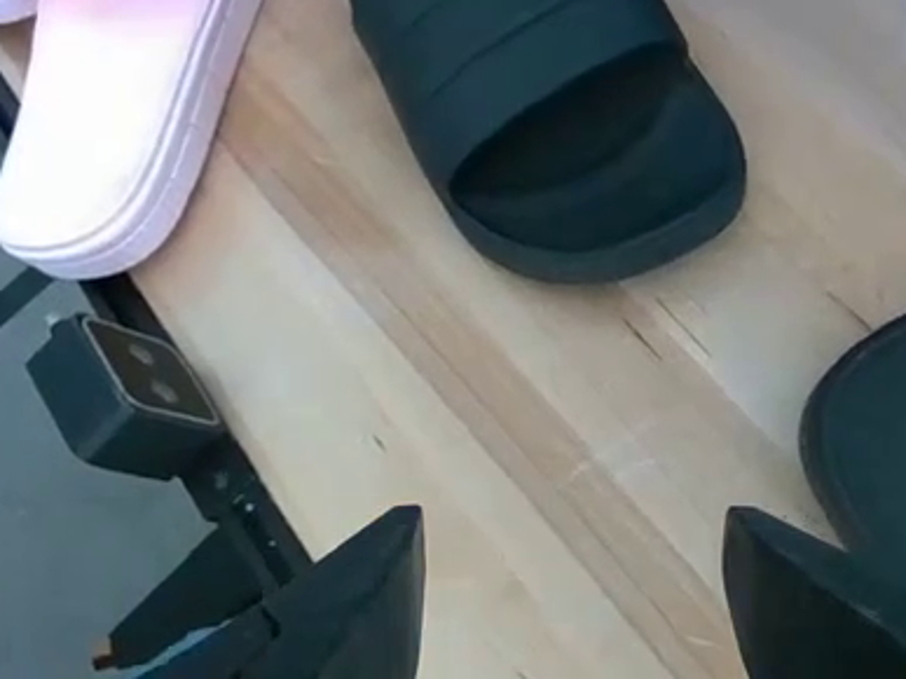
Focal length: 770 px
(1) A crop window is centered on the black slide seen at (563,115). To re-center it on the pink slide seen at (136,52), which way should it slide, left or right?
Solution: Left.
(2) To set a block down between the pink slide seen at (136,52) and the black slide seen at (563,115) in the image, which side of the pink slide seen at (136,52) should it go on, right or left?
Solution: Right.
